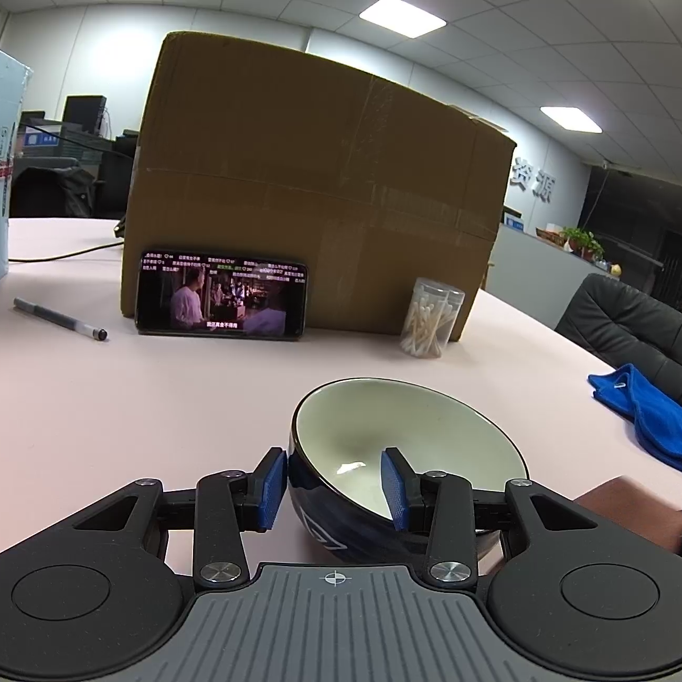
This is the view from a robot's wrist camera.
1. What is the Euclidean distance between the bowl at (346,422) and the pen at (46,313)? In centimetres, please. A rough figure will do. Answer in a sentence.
The distance from the bowl at (346,422) to the pen at (46,313) is 31 centimetres.
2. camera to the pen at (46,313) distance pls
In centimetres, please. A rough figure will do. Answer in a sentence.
Seen from the camera, the pen at (46,313) lies at a depth of 30 centimetres.
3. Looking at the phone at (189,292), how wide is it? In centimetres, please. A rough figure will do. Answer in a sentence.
Edge to edge, the phone at (189,292) spans 8 centimetres.
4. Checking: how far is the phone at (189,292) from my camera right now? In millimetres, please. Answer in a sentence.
The phone at (189,292) lies at roughly 334 millimetres from the camera.
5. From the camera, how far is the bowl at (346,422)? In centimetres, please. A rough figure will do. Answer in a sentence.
In this image, the depth of the bowl at (346,422) is roughly 20 centimetres.
